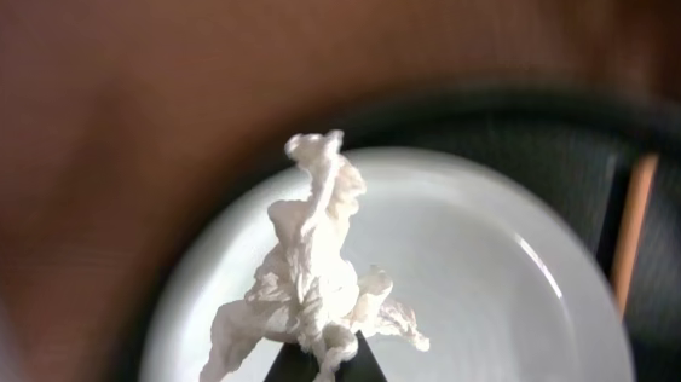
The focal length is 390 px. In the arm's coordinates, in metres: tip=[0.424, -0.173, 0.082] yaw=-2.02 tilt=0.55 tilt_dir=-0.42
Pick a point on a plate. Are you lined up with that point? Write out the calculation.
Plate: at (491, 267)
Where the gripper would land: (330, 288)
Error right in the image ~ 0.071 m
Error up in the image ~ 0.010 m
Image right, in the arm's axes = (cos(yaw), sin(yaw)) = (cos(-2.02), sin(-2.02)) = (-0.434, -0.901)
Image up, in the arm's axes = (-sin(yaw), cos(yaw)) = (0.901, -0.434)
Move = error right * image right + error up * image up = 0.071 * (-0.434, -0.901) + 0.010 * (0.901, -0.434) = (-0.022, -0.068) m
Target = tip + move = (0.424, -0.173) + (-0.022, -0.068) = (0.402, -0.241) m
Distance to move = sqrt((-0.022)**2 + (-0.068)**2) = 0.071 m
Lined up (within 0.02 m)? 0.071 >= 0.02, so no
